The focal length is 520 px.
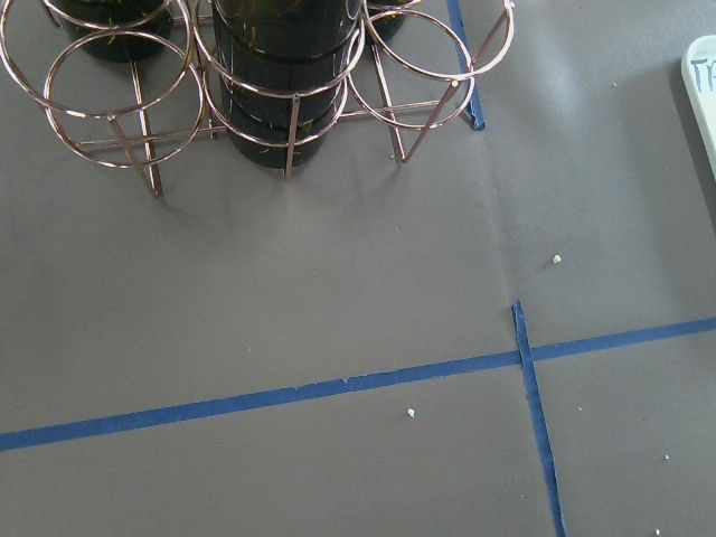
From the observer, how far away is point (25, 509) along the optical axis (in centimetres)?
29.9

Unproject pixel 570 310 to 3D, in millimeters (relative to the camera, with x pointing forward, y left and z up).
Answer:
(393, -159, -29)

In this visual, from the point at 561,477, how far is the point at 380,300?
17.8 cm

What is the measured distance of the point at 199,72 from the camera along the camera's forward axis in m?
0.312

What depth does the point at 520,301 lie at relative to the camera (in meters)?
0.386

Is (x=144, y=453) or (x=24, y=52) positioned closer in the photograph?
(x=144, y=453)

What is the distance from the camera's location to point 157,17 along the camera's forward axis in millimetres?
324

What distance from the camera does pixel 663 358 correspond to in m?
0.401

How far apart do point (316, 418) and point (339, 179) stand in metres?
0.168

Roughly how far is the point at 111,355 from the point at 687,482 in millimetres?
416

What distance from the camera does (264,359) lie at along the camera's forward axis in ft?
1.122

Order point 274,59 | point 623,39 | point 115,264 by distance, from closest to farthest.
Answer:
point 274,59 < point 115,264 < point 623,39

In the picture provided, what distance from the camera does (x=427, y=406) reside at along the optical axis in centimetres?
35.7

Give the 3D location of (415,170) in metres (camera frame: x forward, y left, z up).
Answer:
(0.391, -0.043, 0.076)

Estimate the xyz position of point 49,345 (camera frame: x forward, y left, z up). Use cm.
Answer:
(31.9, 18.9, -4.5)

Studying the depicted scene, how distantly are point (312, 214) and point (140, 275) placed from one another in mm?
121

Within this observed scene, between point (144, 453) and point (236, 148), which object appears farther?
point (236, 148)

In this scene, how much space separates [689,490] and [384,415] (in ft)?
0.785

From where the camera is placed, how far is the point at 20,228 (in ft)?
1.077

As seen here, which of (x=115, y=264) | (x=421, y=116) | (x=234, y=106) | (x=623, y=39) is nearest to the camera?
(x=234, y=106)

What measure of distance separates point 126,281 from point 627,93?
425 mm

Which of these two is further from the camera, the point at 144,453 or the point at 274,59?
the point at 144,453

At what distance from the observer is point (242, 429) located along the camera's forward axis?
13.03 inches
